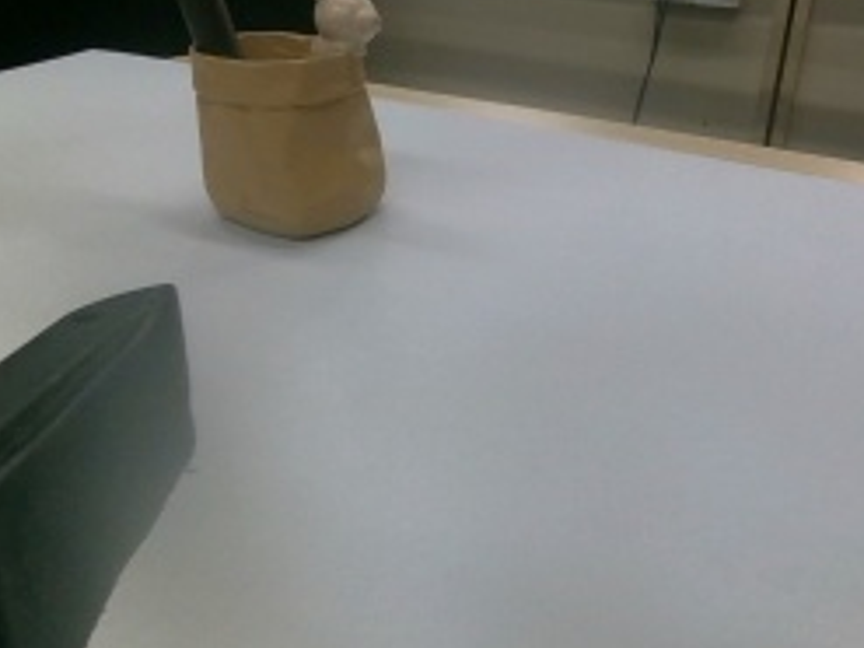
true width of the tan sack-shaped pot at (292,141) ... 7.7cm
